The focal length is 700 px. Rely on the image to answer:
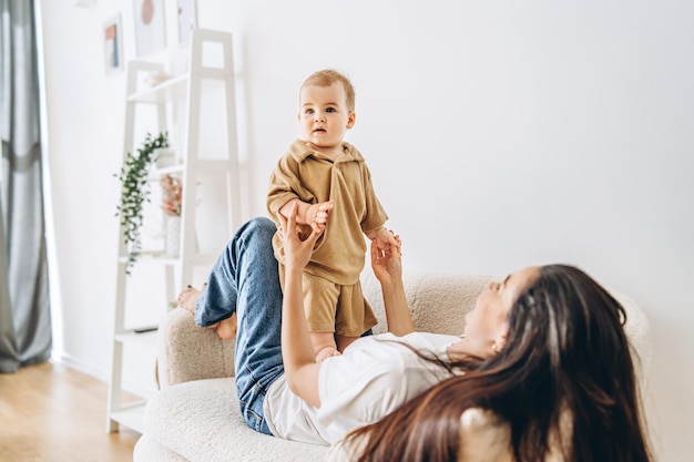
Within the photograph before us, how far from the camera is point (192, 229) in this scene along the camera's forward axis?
258 cm

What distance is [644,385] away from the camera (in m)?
1.20

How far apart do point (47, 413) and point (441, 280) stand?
2206 mm

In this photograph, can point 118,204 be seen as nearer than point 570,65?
No

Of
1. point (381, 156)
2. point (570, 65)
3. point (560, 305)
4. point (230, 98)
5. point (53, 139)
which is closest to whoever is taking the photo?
point (560, 305)

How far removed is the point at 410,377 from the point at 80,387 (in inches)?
117

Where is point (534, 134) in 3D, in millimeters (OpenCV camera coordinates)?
(453, -232, 1678)

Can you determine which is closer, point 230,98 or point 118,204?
point 230,98

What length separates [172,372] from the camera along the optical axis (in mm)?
1786

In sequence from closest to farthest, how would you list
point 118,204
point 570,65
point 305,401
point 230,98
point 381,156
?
point 305,401 < point 570,65 < point 381,156 < point 230,98 < point 118,204

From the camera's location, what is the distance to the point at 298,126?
2385 mm

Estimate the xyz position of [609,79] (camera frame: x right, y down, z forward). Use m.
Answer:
(0.57, -0.33, 1.53)

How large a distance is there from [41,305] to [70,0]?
69.1 inches

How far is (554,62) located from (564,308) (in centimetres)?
88

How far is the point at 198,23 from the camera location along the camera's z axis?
287 centimetres

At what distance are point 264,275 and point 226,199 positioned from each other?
1.25m

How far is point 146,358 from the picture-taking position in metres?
3.28

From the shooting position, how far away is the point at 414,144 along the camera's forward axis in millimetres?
2002

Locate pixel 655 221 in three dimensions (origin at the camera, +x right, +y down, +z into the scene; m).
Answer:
(0.65, -0.02, 1.46)

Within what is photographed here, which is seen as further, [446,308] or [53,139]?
[53,139]

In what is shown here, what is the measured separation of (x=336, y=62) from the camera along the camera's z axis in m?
2.24

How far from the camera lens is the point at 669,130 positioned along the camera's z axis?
1430 millimetres

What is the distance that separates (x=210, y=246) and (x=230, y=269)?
1.24m
